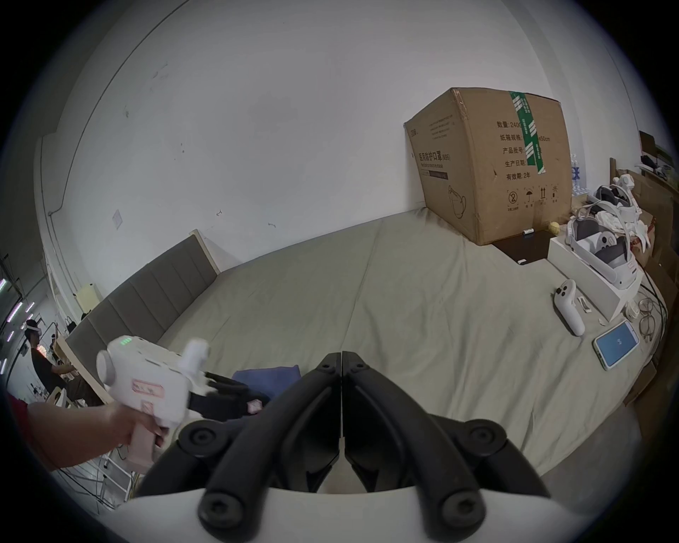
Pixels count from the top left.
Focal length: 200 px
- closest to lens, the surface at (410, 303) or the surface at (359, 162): the surface at (410, 303)
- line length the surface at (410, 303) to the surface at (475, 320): 156 millimeters
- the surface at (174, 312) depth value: 890 millimeters
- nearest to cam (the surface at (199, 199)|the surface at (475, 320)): the surface at (475, 320)
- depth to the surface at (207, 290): 1092 millimeters
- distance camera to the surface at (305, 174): 1041 millimeters
